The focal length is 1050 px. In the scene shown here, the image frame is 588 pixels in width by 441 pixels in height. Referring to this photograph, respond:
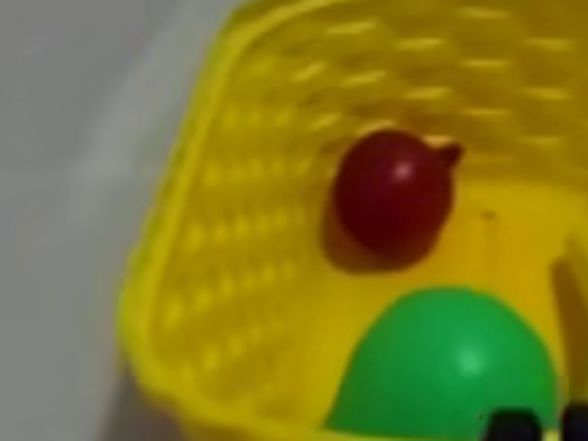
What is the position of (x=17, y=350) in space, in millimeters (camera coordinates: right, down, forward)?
(-116, 53, 424)

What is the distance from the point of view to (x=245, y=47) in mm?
370

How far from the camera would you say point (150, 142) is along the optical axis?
1.667ft

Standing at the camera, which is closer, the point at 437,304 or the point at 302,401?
the point at 437,304

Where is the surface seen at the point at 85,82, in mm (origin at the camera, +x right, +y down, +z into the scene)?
(-115, -74, 563)

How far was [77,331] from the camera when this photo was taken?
0.42 m

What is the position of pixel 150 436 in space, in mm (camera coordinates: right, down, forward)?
(-54, 78, 376)

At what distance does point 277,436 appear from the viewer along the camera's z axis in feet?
0.74

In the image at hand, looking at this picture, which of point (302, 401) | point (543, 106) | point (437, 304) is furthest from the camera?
point (543, 106)

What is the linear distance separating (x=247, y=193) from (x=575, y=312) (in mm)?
127

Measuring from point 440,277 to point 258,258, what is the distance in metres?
0.08

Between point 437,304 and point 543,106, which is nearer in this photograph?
point 437,304

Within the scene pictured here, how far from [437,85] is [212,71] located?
4.12 inches

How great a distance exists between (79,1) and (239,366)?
1.219 ft

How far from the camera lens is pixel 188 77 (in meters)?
0.55

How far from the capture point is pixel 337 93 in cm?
41.0

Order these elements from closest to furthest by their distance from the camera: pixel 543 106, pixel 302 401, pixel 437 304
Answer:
pixel 437 304 < pixel 302 401 < pixel 543 106

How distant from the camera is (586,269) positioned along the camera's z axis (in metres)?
0.37

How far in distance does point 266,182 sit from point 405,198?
5.2 cm

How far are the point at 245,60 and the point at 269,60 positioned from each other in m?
0.02

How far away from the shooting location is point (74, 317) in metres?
0.43

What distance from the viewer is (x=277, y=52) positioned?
38.7 centimetres
